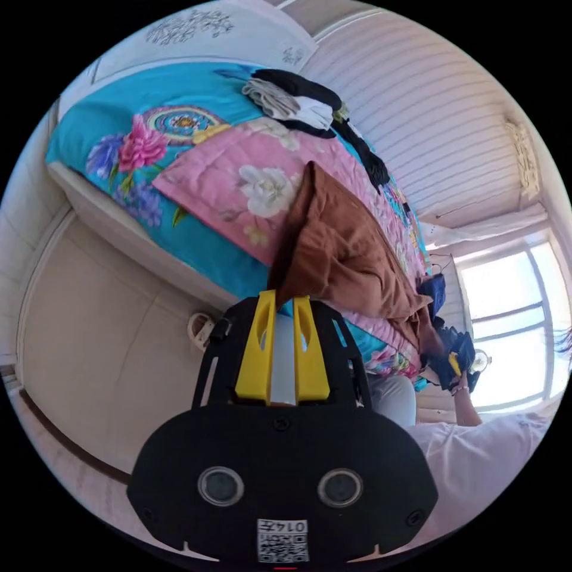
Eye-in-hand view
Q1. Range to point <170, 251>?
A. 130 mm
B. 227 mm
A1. B.

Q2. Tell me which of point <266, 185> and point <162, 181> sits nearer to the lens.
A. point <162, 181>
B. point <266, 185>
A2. A.

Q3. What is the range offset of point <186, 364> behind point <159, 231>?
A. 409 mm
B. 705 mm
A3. A.

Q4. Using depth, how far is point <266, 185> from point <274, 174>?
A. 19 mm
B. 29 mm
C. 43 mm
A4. C.

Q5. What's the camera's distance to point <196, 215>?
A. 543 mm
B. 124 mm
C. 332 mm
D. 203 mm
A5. D.

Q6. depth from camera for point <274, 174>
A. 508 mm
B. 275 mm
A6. B.

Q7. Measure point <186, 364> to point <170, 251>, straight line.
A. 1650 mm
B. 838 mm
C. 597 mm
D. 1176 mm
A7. C.

